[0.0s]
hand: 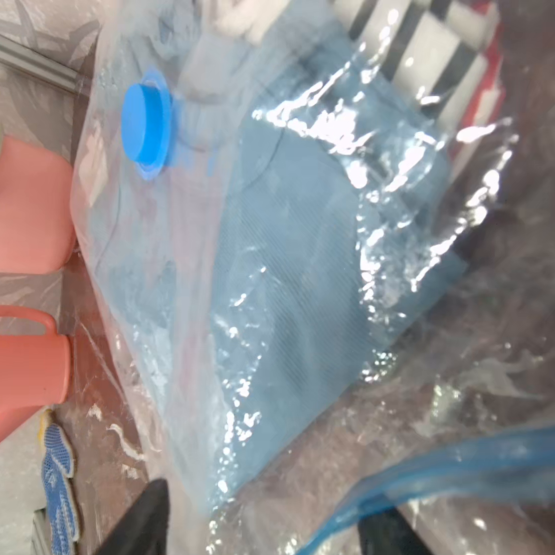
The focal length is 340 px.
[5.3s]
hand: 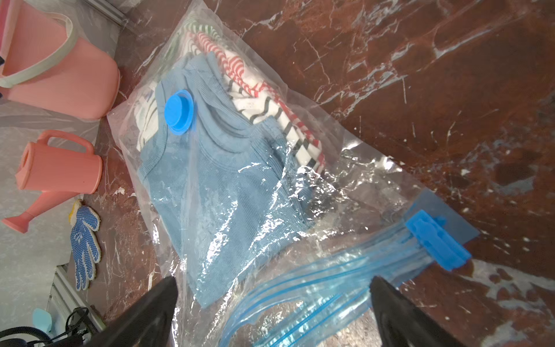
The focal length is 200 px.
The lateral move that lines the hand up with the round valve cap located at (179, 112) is 4.2 in left.
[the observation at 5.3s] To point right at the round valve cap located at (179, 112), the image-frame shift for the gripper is up.
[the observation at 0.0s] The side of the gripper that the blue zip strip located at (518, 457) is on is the right.
